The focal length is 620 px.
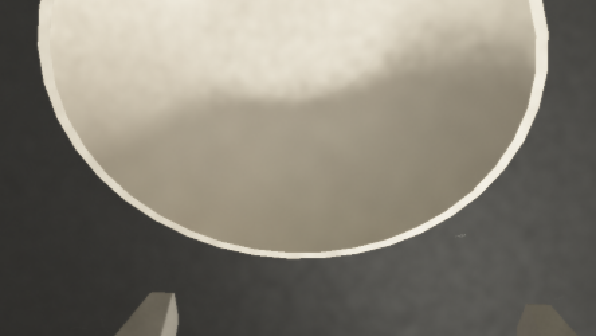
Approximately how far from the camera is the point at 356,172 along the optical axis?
0.218 meters

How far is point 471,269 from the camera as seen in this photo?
0.905 ft

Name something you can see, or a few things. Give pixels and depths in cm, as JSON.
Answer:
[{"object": "bowl", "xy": [294, 63], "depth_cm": 20.4}]

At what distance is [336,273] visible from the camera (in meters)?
0.281

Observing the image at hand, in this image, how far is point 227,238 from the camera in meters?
0.211

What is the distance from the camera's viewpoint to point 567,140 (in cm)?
22.6

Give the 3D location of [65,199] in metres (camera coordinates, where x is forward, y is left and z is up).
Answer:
(0.256, 0.095, -0.013)

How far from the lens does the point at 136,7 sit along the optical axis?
0.183 metres

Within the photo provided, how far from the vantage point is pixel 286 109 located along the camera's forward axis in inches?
8.53

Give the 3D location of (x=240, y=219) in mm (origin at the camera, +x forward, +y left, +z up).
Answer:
(216, 20, -18)

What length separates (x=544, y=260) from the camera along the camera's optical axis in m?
0.270

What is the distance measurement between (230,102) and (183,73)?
0.020 meters
